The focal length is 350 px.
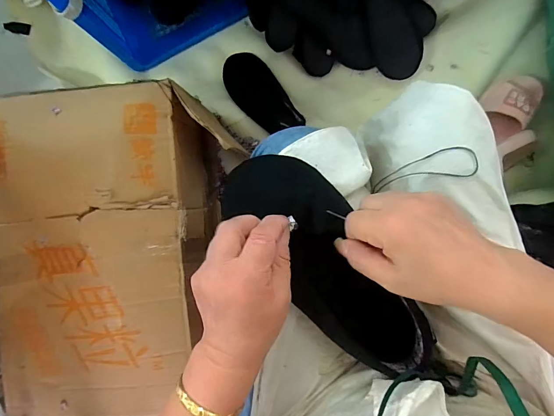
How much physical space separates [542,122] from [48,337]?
105.6 centimetres

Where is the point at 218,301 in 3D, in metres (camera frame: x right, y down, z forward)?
(-0.043, 0.069, 0.255)

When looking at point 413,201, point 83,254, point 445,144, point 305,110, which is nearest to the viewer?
point 413,201

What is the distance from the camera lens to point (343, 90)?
2.584ft

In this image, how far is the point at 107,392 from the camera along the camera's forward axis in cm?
53.8

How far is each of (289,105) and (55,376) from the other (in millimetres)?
667

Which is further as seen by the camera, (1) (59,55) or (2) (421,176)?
(1) (59,55)

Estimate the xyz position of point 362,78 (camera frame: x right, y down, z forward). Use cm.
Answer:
(19.3, -29.4, 78.5)

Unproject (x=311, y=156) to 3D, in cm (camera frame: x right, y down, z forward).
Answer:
(3.6, -5.3, 35.7)

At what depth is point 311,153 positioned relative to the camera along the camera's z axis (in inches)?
14.10

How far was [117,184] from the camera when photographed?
529 mm

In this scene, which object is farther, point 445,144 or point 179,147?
point 179,147

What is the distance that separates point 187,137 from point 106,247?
23.1 cm

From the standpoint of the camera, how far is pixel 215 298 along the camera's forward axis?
0.838ft

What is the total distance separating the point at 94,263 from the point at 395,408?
1.513 feet

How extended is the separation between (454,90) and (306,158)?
0.17 metres

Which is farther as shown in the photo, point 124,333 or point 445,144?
point 124,333

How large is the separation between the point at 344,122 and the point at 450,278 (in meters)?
0.58

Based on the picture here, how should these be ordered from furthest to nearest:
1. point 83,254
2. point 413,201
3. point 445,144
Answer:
point 83,254
point 445,144
point 413,201

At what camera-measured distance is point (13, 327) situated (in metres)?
0.55

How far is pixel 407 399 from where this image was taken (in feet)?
0.83

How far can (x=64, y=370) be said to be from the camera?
536mm

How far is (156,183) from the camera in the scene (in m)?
0.55
